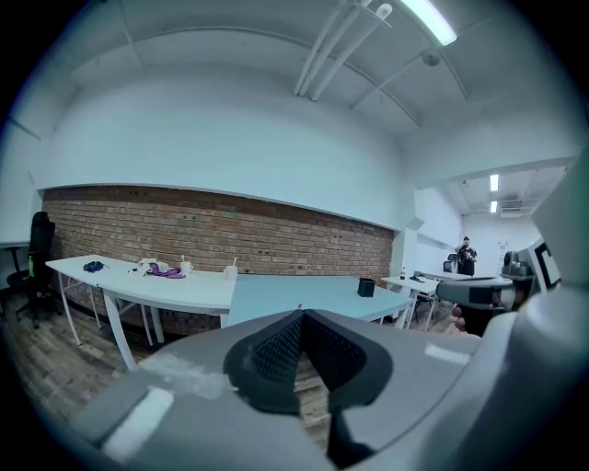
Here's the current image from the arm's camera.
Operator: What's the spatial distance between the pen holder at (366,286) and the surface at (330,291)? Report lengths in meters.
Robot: roughly 0.251 meters
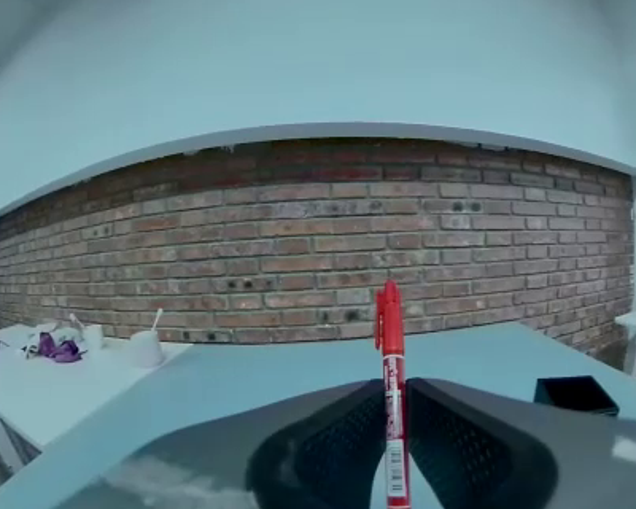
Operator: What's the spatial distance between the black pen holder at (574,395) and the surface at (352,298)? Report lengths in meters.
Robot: roughly 0.621 meters
